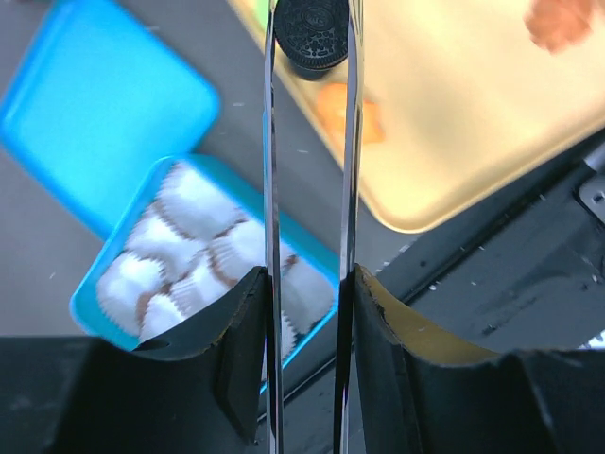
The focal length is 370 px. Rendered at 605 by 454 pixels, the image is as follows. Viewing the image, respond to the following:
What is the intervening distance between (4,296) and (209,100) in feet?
1.08

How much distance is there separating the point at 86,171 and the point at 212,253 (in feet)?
0.54

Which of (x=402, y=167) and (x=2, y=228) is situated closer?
(x=402, y=167)

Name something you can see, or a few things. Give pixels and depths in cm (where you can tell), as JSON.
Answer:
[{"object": "yellow tray", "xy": [473, 132], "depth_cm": 29.3}, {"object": "blue box", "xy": [83, 305], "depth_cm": 33.8}, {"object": "black cookie", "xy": [313, 34]}]

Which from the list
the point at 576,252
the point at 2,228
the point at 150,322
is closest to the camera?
the point at 576,252

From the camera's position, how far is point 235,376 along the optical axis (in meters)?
0.09

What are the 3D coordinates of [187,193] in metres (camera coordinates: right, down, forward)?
(-0.110, -0.031, 0.339)

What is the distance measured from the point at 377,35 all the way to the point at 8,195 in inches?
16.04

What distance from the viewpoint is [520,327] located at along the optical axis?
30.5 cm

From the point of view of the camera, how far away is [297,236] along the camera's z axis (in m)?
0.30

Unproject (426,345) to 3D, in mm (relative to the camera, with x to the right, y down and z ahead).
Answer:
(24, 23, 73)

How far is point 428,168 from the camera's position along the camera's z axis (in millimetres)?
303

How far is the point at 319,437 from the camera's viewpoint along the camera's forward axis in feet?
1.18

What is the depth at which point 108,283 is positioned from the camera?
0.36m

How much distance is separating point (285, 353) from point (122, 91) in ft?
0.94

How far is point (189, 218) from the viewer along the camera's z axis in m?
0.33

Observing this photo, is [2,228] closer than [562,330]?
No

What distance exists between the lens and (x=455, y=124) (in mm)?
294
